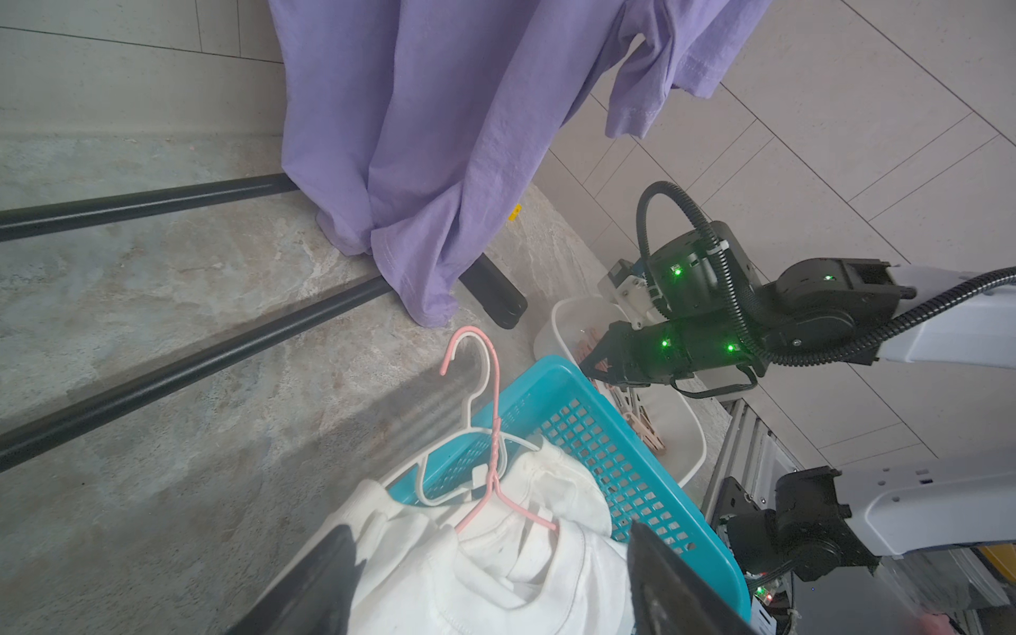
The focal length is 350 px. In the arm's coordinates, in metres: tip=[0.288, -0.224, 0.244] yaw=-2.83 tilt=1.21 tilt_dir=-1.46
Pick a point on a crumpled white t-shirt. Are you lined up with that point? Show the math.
Crumpled white t-shirt: pixel (417, 571)
Where the gripper would land, going straight down: (392, 583)
Error right in the picture: about 0.012 m
Error up in the picture: about 0.006 m
Picture right, in the arm's axes = (cos(yaw), sin(yaw)) = (cos(-2.83), sin(-2.83)) = (-0.952, -0.307)
Picture up, in the arm's axes = (-sin(yaw), cos(yaw)) = (0.307, -0.952)
Move = error right * picture right + error up * picture up = 0.012 * (-0.952, -0.307) + 0.006 * (0.307, -0.952) = (-0.010, -0.009) m
Goal = tip + move = (0.288, -0.224) + (-0.010, -0.009) = (0.278, -0.233) m
Length of the move = sqrt((-0.010)^2 + (-0.009)^2) = 0.013 m
Lined up (within 0.02 m)? 0.013 < 0.02, so yes
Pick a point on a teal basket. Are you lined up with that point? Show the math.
Teal basket: pixel (582, 441)
Where the gripper would land, going straight down: (392, 583)
Error right in the picture: about 0.184 m
Error up in the picture: about 0.126 m
Picture right, in the arm's axes = (cos(yaw), sin(yaw)) = (cos(-2.83), sin(-2.83)) = (-0.952, -0.307)
Picture up, in the arm's axes = (-sin(yaw), cos(yaw)) = (0.307, -0.952)
Move = error right * picture right + error up * picture up = 0.184 * (-0.952, -0.307) + 0.126 * (0.307, -0.952) = (-0.136, -0.176) m
Goal = tip + move = (0.288, -0.224) + (-0.136, -0.176) = (0.152, -0.400) m
Length of the move = sqrt((-0.136)^2 + (-0.176)^2) = 0.222 m
Lined up (within 0.02 m)? 0.222 >= 0.02, so no
